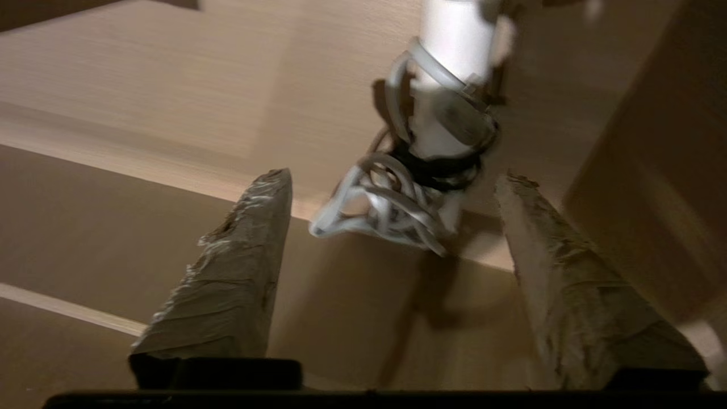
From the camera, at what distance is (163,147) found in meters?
0.306

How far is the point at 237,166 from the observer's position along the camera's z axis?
0.301 m

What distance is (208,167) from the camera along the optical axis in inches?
12.10
